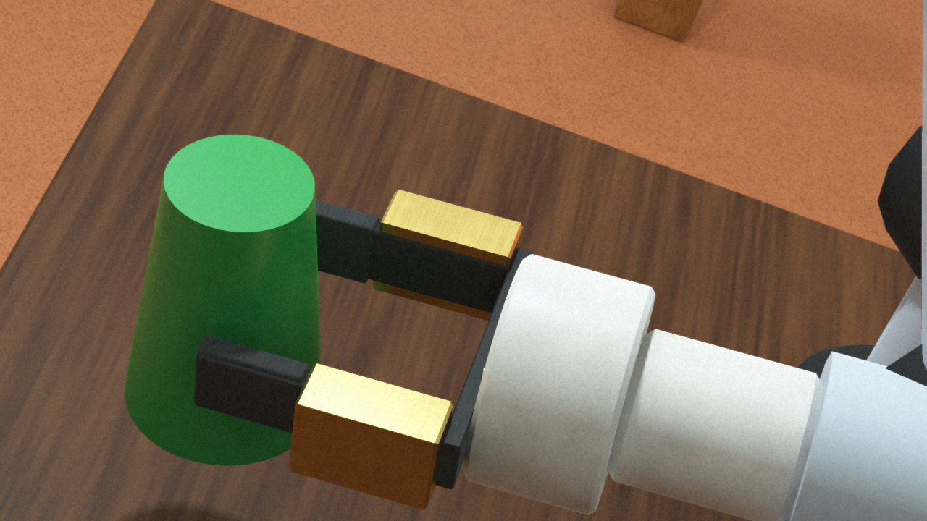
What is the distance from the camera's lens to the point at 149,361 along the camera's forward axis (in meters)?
0.677

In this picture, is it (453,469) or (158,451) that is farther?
(158,451)

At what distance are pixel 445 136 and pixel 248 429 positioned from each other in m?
0.321

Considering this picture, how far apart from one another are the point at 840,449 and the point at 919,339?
0.629 feet

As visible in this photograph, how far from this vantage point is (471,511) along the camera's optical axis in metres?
0.798

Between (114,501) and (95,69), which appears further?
(95,69)

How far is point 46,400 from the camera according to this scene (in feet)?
2.543

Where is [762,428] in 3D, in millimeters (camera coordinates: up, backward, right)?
(-50, -638, 90)

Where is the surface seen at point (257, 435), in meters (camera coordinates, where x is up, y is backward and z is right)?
(-0.056, -0.684, -0.066)

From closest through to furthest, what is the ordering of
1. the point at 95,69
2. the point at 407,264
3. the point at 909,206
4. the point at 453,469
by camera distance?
the point at 453,469 → the point at 407,264 → the point at 909,206 → the point at 95,69

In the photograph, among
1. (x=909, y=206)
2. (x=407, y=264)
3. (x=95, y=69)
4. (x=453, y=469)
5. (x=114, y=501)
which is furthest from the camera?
(x=95, y=69)

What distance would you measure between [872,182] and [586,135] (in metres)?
0.321

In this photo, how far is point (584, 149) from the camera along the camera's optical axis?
1.002m

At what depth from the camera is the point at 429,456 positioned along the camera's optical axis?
2.058 feet

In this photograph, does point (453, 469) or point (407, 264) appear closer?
point (453, 469)

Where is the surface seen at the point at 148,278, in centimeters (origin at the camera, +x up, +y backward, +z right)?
(-0.6, -66.7, -9.8)

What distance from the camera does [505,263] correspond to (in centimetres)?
69.0

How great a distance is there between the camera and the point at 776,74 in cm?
232.9

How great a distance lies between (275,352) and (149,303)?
42 mm

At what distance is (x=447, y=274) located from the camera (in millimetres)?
698

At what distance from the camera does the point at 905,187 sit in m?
0.799

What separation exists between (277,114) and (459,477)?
218 mm

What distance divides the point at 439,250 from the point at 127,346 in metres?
0.171
